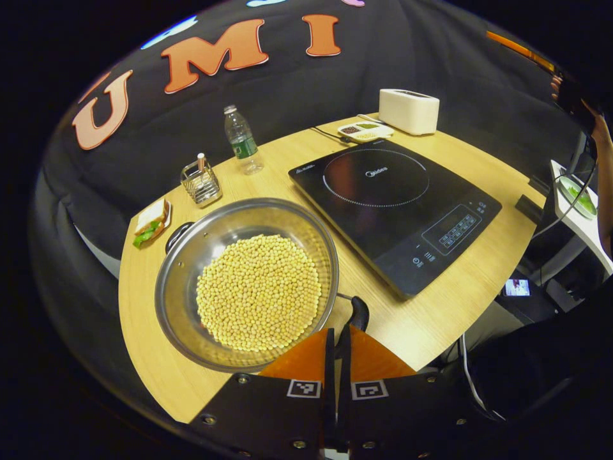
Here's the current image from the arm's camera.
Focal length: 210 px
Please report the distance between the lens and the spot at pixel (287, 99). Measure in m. ~0.644 m.
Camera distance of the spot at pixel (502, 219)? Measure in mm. ~253 mm.
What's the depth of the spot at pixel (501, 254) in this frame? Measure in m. ~0.213 m.
